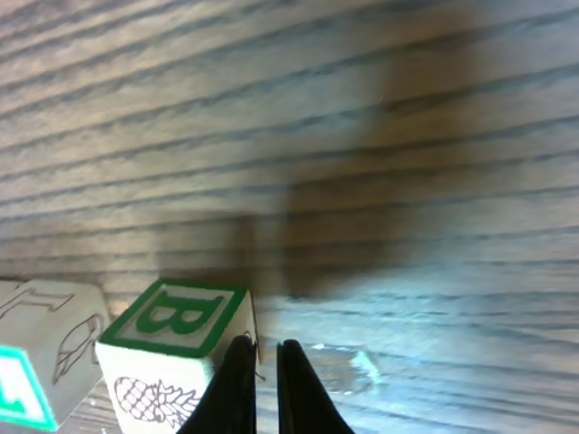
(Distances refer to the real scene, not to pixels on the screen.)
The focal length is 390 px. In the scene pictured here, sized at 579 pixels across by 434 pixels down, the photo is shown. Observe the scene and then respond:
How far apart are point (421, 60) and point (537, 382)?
8.6cm

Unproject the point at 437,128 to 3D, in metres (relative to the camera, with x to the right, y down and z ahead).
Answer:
(0.031, -0.019, 0.083)

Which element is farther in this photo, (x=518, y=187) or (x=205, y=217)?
(x=205, y=217)

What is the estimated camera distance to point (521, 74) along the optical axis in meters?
0.076

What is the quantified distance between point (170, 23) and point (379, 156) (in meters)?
0.056

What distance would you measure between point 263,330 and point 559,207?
8.0cm

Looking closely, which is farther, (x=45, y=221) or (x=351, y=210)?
(x=45, y=221)

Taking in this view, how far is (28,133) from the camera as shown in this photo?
0.107 m

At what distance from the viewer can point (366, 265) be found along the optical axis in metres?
0.100

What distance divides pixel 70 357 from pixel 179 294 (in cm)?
3.8

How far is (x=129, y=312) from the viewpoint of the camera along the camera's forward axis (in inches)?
4.06

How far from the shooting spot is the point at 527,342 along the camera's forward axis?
0.320 feet

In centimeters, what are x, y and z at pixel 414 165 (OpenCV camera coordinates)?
(2.8, -1.1, 8.7)

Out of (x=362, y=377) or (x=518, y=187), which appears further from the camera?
(x=362, y=377)

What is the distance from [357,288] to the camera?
4.04 inches

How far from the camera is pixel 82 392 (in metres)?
0.116

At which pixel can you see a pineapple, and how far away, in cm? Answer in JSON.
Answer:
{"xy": [180, 350], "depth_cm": 9.0}

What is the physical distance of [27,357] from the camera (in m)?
0.100
